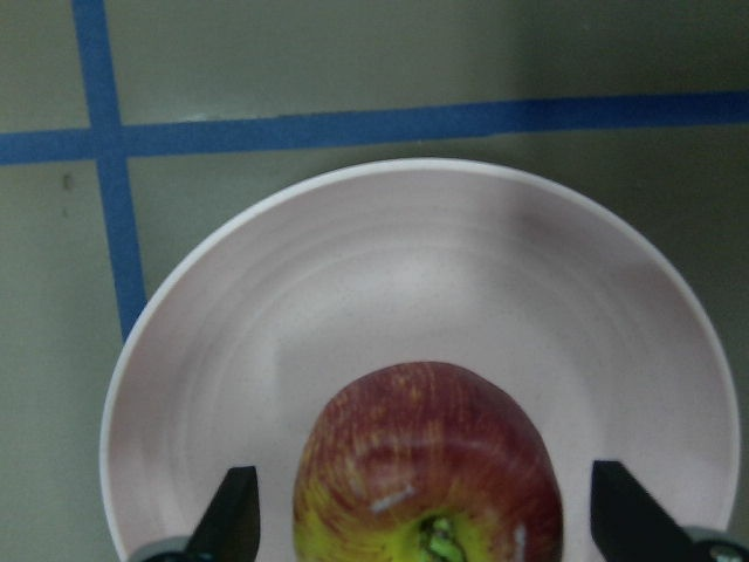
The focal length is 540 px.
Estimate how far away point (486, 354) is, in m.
0.185
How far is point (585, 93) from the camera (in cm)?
17.1
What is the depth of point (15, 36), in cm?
16.7
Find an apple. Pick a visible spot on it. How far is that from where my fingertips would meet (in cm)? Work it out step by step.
Where the fingertips would meet: pixel (419, 477), depth ≈ 16.0 cm
Apple: pixel (425, 467), depth ≈ 12.2 cm
Ahead = object depth - fingertip depth = 12.2 - 16.0 = -3.8 cm
Right of the fingertips ≈ -0.2 cm
Down from the fingertips ≈ -1.6 cm
Straight-line distance = √(ahead² + right² + down²) = √((-3.8)² + (-0.2)² + (-1.6)²) = 4.1 cm
